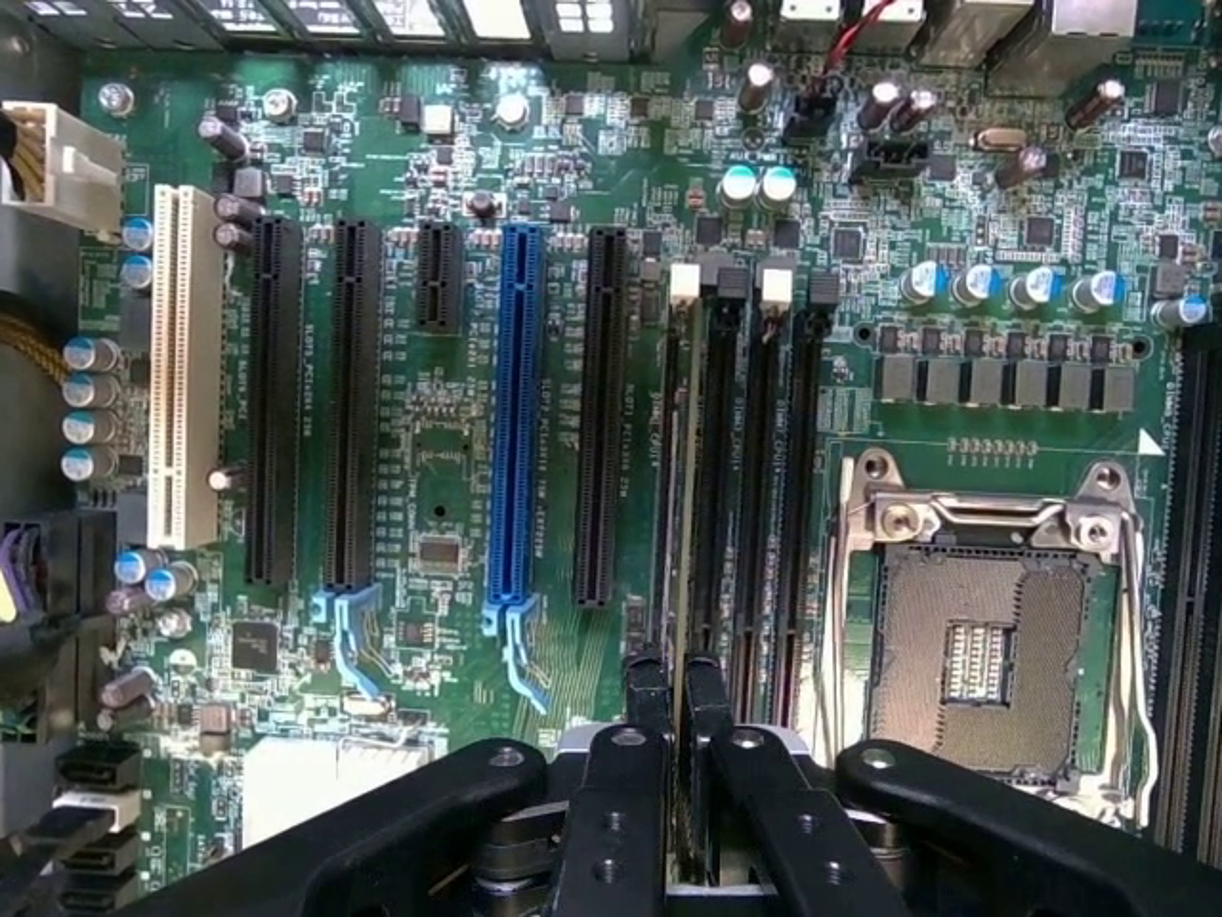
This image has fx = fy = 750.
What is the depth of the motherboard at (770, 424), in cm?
18.3
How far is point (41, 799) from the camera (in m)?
0.19
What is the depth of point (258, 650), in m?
0.19
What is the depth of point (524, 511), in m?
0.18
